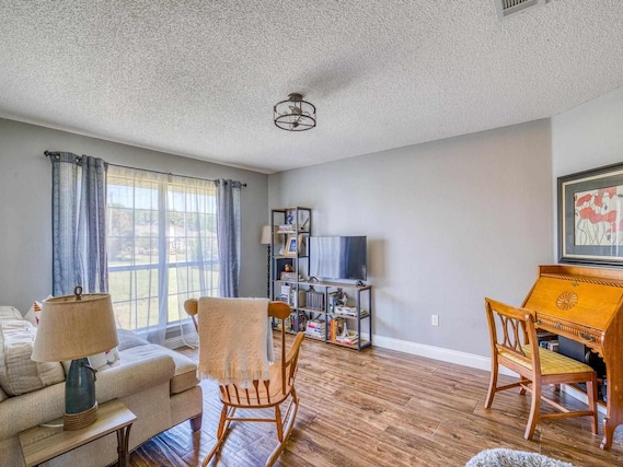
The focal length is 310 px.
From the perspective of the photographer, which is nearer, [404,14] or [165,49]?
[404,14]

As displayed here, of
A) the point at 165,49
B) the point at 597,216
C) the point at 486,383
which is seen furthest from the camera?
the point at 486,383

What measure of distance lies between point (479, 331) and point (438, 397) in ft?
3.01

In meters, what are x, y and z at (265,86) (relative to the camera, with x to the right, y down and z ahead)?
(-0.32, -1.06, 2.22)

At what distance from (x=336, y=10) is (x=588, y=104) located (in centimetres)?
231

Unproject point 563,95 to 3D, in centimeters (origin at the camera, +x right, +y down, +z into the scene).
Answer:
(197, -108, 228)

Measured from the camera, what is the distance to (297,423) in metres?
2.24

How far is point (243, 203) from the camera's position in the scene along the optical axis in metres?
4.76

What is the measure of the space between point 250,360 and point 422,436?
4.32 feet

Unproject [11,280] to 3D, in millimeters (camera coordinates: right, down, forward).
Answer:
(-2608, 411, 2801)

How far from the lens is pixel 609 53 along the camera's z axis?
1.75 m

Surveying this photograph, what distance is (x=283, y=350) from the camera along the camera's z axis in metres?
1.85

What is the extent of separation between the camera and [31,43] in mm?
1775

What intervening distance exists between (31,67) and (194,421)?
2.58 meters

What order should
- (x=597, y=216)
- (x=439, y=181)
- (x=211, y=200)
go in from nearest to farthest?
(x=597, y=216) → (x=439, y=181) → (x=211, y=200)

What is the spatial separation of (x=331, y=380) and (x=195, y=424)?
4.06 ft

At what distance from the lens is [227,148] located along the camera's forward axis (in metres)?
3.75

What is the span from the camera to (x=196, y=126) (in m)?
3.02

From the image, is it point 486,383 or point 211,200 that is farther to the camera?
point 211,200

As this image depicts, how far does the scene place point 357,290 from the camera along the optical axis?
12.1 ft

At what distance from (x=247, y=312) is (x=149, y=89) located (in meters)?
1.78

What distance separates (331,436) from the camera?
6.83ft
